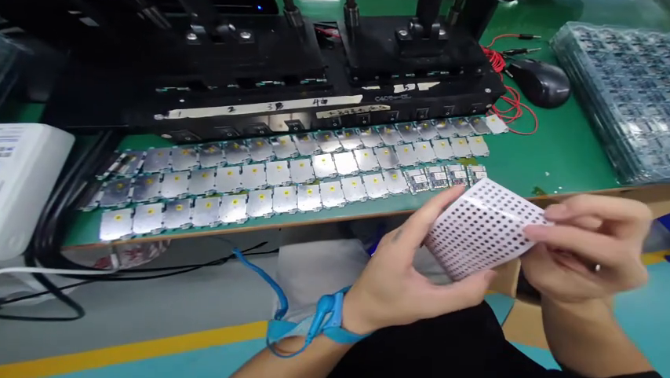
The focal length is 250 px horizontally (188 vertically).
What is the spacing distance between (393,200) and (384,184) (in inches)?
0.98

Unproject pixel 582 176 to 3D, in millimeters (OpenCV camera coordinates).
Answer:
(296, -17, 226)

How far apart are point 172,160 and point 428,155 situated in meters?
0.257

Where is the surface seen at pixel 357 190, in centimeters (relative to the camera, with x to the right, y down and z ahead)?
(2.4, 0.2, 25.7)

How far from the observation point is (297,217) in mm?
262

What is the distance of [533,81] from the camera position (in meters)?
0.255

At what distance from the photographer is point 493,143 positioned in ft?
0.826

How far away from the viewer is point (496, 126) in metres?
0.257

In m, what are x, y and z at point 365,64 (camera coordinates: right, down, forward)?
(0.029, -0.161, 0.232)

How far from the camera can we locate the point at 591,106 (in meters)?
0.233

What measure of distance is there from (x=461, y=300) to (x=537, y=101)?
0.332 metres

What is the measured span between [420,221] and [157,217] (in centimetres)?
23.9

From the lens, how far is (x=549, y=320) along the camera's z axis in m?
0.209

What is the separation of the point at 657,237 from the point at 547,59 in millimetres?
1235

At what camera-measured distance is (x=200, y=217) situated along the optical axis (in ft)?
0.898

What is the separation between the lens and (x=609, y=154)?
222mm

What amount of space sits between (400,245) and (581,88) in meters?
0.383

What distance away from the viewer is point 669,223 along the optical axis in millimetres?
665
